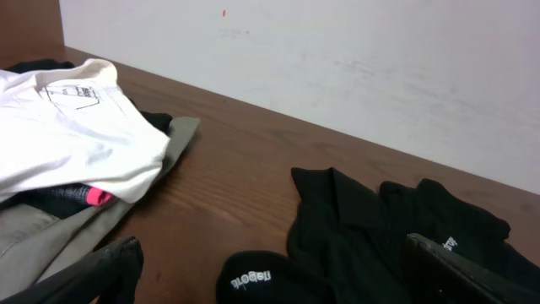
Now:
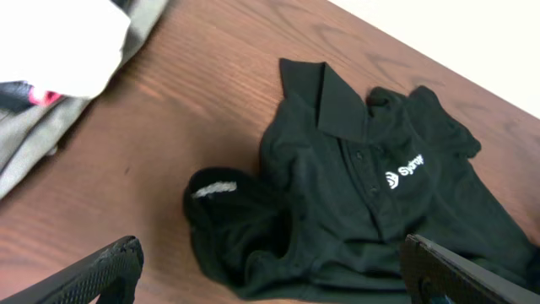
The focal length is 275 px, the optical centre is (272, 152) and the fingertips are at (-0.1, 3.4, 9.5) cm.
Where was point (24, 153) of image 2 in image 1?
[66, 255]
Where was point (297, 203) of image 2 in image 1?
[338, 287]
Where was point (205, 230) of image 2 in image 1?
out of view
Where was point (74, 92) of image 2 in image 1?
[122, 194]
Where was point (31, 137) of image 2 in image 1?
[76, 239]
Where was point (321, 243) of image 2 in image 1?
out of view
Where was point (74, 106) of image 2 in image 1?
[115, 213]
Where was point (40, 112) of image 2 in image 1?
[88, 215]
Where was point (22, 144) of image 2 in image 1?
[66, 246]
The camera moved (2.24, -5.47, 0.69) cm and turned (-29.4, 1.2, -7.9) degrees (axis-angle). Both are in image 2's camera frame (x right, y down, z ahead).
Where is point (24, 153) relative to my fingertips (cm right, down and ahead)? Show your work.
Match in image 1: (66, 255)
Lens distortion: small
With the camera's turn undone = (66, 255) rotated by (29.4, -1.2, 7.9) degrees = (61, 81)
Parallax in y = 81 - 153 = -72 px
Pixels from centre = 81 - 152 = -71 px
Depth = (focal length × move down - pixels from centre × move ahead) / parallax = (275 × (-5.47) - (-71) × 0.69) / (-72) = (-1504.25 - (-48.99)) / (-72) = -1455.26 / (-72) = 20.2 cm
Right of the camera ≈ -18.5 cm
Down from the camera ≈ 0.1 cm
Offset = (right, down, depth) - fingertips = (-18.5, 0.1, 20.2) - (-0.1, 3.4, 9.5) = (-18.4, -3.3, 10.7) cm
If I closed now, would that point be between the fingertips? no
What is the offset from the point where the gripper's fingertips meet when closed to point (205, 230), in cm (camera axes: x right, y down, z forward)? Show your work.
Match in image 1: out of view, so can't triangulate
Estimated depth ≈ 25.4 cm
Right of the camera = (x - centre x) × depth / focal length = (205 - 272) × 25.4 / 275 = -6.2 cm
Down from the camera = (y - centre y) × depth / focal length = (230 - 152) × 25.4 / 275 = 7.2 cm
Offset = (right, down, depth) - fingertips = (-6.2, 7.2, 25.4) - (-0.1, 3.4, 9.5) = (-6.1, 3.8, 15.9) cm
If I closed now, would that point be between the fingertips? no
